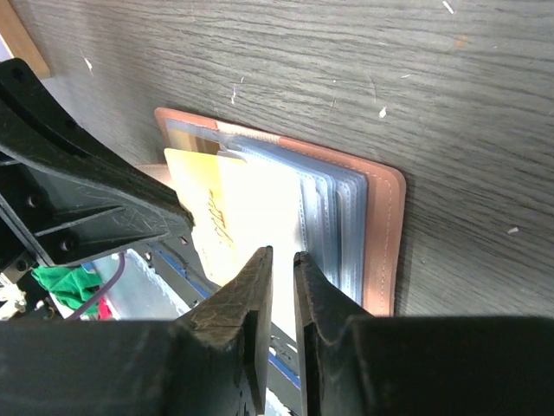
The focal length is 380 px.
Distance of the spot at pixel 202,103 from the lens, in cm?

Approximately 19.1 centimeters.

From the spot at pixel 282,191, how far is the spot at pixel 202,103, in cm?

Approximately 7.8 centimeters.

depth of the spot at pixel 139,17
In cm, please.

Approximately 20.4 centimeters.

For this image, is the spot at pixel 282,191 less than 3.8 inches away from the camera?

No.

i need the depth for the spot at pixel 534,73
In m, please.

Approximately 0.079 meters.

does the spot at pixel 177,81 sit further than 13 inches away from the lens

No.

